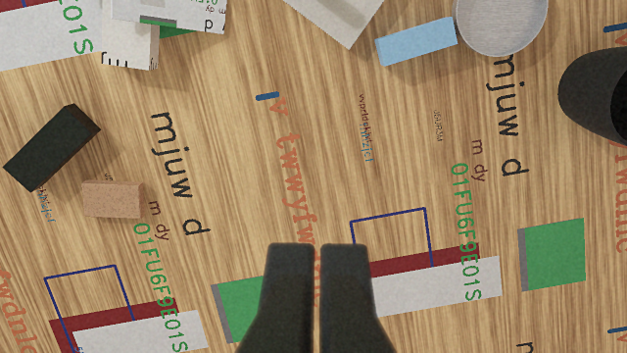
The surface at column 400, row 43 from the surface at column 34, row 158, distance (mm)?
340

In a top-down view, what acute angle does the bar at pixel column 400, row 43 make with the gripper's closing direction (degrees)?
17

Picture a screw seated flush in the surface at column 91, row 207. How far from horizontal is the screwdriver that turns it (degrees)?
90

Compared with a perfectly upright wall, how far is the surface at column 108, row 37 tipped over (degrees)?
90

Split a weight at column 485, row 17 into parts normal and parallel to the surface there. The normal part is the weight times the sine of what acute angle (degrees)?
90

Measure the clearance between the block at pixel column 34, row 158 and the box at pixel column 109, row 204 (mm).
24

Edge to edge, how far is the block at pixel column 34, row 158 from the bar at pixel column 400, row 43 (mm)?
265

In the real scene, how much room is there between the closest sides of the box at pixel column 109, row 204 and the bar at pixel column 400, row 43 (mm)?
251

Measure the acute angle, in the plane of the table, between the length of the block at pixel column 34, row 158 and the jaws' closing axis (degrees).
41

